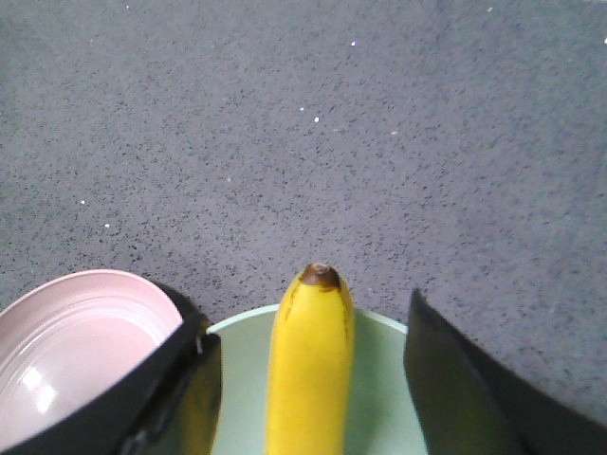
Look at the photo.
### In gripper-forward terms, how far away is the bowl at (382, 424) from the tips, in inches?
4.2 inches

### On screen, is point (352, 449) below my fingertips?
yes

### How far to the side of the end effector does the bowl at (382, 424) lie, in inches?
right by 1.6 inches

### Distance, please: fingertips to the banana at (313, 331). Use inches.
3.0 inches

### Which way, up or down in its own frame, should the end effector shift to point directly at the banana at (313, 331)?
down

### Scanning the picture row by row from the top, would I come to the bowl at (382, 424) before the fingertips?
no

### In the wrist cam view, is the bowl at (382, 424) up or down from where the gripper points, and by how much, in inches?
down by 5.1 inches

